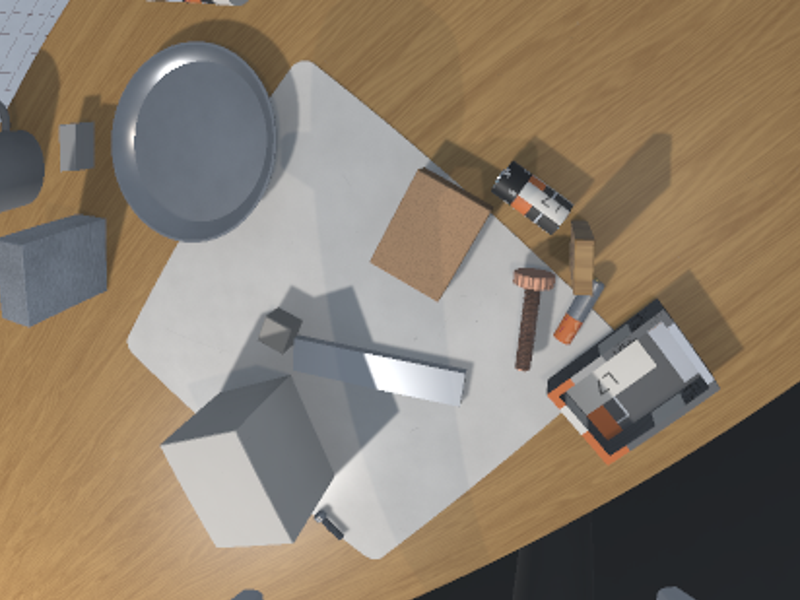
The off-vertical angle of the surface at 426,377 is 89 deg.
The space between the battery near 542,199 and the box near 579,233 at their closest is 0.6 centimetres.
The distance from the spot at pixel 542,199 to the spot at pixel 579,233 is 4.0 centimetres.
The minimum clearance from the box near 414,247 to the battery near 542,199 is 0.9 centimetres.
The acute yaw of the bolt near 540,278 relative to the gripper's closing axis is 87 deg.
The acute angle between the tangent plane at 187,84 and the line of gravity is 90 deg.
